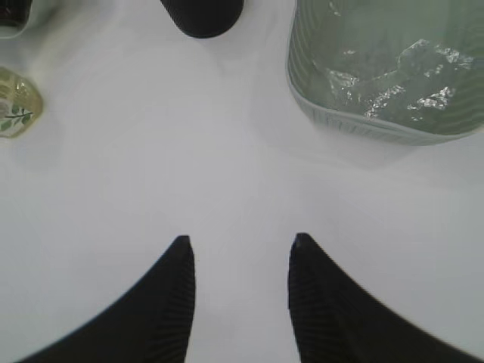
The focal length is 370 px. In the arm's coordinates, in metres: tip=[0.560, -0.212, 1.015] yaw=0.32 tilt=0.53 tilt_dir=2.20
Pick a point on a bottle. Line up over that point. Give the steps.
Bottle: at (14, 103)
Where the gripper would land: (279, 213)
Gap right in the image: about -0.254 m
Gap up in the image: about 0.108 m
Image right, in the arm's axes = (cos(yaw), sin(yaw)) = (cos(0.32), sin(0.32)) = (0.949, 0.315)
Image up, in the arm's axes = (-sin(yaw), cos(yaw)) = (-0.315, 0.949)
Move = gap right * image right + gap up * image up = -0.254 * (0.949, 0.315) + 0.108 * (-0.315, 0.949) = (-0.275, 0.022) m
Goal = tip + move = (0.560, -0.212) + (-0.275, 0.022) = (0.285, -0.190) m
Length of the move = sqrt((-0.275)^2 + 0.022^2) = 0.276 m
Already lined up (within 0.02 m)? 0.276 >= 0.02, so no
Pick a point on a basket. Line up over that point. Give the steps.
Basket: at (303, 98)
Where the gripper would land: (279, 213)
Gap right in the image: about 0.024 m
Gap up in the image: about 0.084 m
Image right, in the arm's axes = (cos(yaw), sin(yaw)) = (cos(0.32), sin(0.32)) = (0.949, 0.315)
Image up, in the arm's axes = (-sin(yaw), cos(yaw)) = (-0.315, 0.949)
Move = gap right * image right + gap up * image up = 0.024 * (0.949, 0.315) + 0.084 * (-0.315, 0.949) = (-0.004, 0.087) m
Goal = tip + move = (0.560, -0.212) + (-0.004, 0.087) = (0.556, -0.125) m
Length of the move = sqrt((-0.004)^2 + 0.087^2) = 0.087 m
Already lined up (within 0.02 m)? 0.087 >= 0.02, so no
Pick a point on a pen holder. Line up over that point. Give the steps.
Pen holder: at (202, 16)
Where the gripper would land: (279, 213)
Gap right in the image: about -0.065 m
Gap up in the image: about 0.179 m
Image right, in the arm's axes = (cos(yaw), sin(yaw)) = (cos(0.32), sin(0.32)) = (0.949, 0.315)
Image up, in the arm's axes = (-sin(yaw), cos(yaw)) = (-0.315, 0.949)
Move = gap right * image right + gap up * image up = -0.065 * (0.949, 0.315) + 0.179 * (-0.315, 0.949) = (-0.118, 0.149) m
Goal = tip + move = (0.560, -0.212) + (-0.118, 0.149) = (0.442, -0.063) m
Length of the move = sqrt((-0.118)^2 + 0.149^2) = 0.190 m
Already lined up (within 0.02 m)? 0.190 >= 0.02, so no
